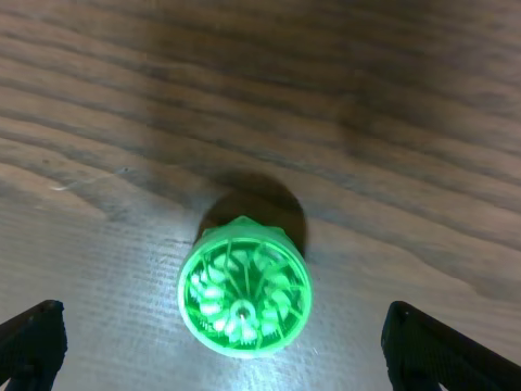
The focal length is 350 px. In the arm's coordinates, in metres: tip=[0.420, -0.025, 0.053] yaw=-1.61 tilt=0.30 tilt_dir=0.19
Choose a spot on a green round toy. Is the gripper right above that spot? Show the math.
Green round toy: at (245, 281)
Where the gripper would land: (222, 274)
Error right in the image ~ 0.008 m
Error up in the image ~ -0.003 m
Image right, in the arm's axes = (cos(yaw), sin(yaw)) = (cos(-1.61), sin(-1.61)) = (-0.039, -0.999)
Image up, in the arm's axes = (-sin(yaw), cos(yaw)) = (0.999, -0.039)
Move = error right * image right + error up * image up = 0.008 * (-0.039, -0.999) + (-0.003) * (0.999, -0.039) = (-0.003, -0.008) m
New position = tip + move = (0.420, -0.025) + (-0.003, -0.008) = (0.417, -0.033) m
Length of the move = sqrt((-0.003)**2 + (-0.008)**2) = 0.009 m
Lined up (within 0.02 m)? 0.009 < 0.02, so yes
